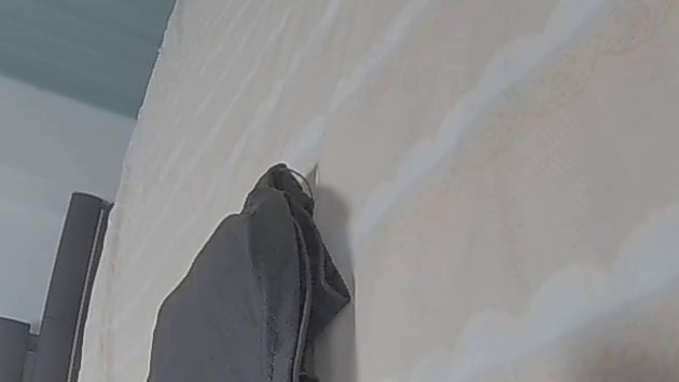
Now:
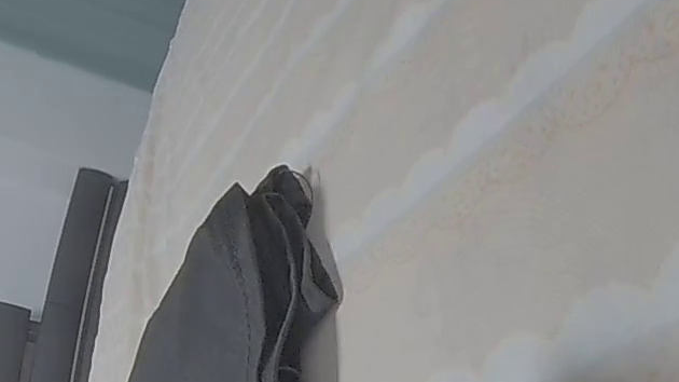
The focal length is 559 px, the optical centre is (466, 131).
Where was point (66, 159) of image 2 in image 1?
[59, 183]
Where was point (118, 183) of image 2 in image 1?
[106, 206]
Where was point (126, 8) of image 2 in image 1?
[107, 45]
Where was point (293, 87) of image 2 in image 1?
[169, 261]
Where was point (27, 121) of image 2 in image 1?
[20, 150]
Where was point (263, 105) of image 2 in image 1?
[160, 257]
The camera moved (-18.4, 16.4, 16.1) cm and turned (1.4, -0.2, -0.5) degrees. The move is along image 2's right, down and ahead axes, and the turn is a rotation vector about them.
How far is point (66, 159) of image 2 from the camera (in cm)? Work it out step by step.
In image 1: (59, 183)
Lens distortion: too large to triangulate
Estimated depth ≈ 204.7 cm
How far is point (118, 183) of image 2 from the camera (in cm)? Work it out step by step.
In image 1: (106, 206)
Lens distortion: too large to triangulate
Estimated depth ≈ 219.4 cm
